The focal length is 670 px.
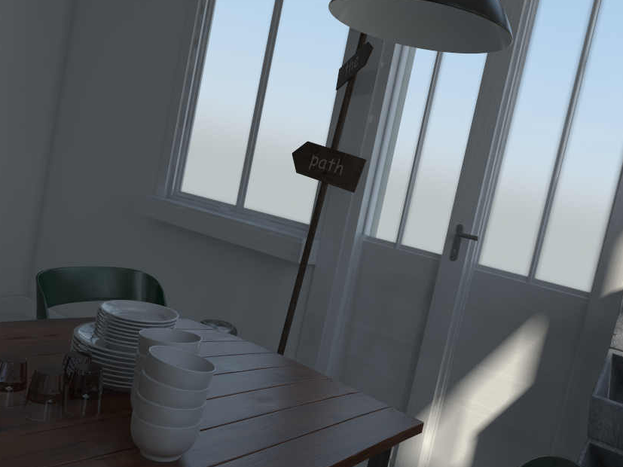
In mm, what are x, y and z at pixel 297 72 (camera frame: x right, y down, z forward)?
(-83, -942, 3955)

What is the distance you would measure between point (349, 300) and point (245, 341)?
1236 millimetres

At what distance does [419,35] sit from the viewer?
2.65 meters

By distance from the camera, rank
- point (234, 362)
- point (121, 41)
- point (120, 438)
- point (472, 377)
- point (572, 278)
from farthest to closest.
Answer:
point (121, 41)
point (472, 377)
point (572, 278)
point (234, 362)
point (120, 438)

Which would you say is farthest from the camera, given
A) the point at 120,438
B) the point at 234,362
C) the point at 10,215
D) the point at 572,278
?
the point at 10,215

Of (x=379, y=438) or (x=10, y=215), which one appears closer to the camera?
(x=379, y=438)

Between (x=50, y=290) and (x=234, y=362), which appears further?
(x=50, y=290)

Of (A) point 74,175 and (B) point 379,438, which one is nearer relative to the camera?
(B) point 379,438

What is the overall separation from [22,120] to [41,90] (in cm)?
28

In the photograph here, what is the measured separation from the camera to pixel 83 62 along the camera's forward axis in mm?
5247

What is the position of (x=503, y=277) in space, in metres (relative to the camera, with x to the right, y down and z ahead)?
(0.89, 0.20, 3.05)

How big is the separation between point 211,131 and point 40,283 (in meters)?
2.05

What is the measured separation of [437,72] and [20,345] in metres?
2.35

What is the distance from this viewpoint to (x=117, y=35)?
500cm

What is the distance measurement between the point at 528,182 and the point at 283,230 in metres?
1.44

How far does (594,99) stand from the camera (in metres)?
2.87

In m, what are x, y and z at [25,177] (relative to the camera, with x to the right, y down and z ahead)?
(-2.25, -0.44, 5.37)

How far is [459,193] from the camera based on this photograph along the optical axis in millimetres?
3157

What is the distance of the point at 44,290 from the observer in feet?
8.51

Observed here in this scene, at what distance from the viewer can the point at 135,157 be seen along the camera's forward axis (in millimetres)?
4767

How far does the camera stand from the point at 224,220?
3942 mm

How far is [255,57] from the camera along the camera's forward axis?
13.7 feet

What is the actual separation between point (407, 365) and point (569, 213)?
1082 millimetres
